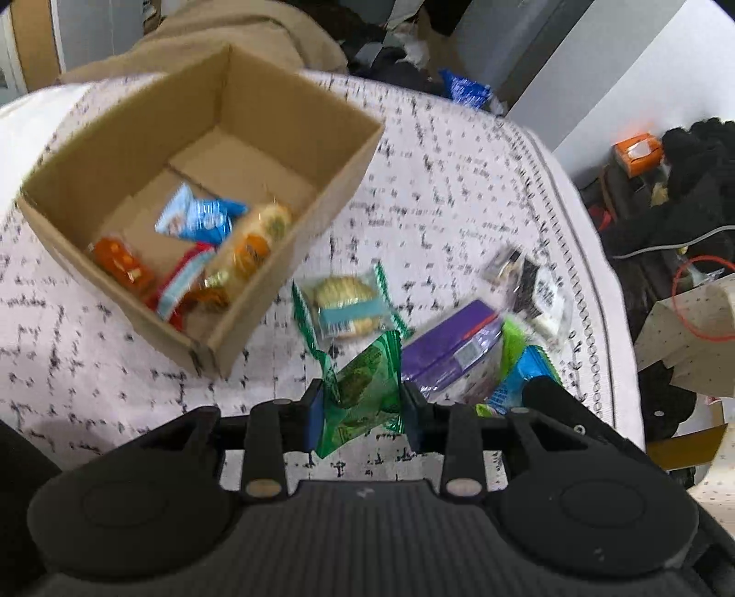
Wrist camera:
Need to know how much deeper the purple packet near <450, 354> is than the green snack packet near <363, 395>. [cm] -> 10.1 centimeters behind.
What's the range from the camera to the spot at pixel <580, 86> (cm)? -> Its depth is about 59.4 centimeters.
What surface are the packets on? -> A table with a white patterned cloth
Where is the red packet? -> The red packet is in the open cardboard box.
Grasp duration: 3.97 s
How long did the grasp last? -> 3.97 s
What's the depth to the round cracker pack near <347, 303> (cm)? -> It's roughly 24.5 centimeters from the lens.
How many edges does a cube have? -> 12 edges
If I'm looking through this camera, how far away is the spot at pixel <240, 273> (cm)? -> Somewhere near 20.4 centimeters.
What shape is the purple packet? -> The purple packet is roughly rectangular.
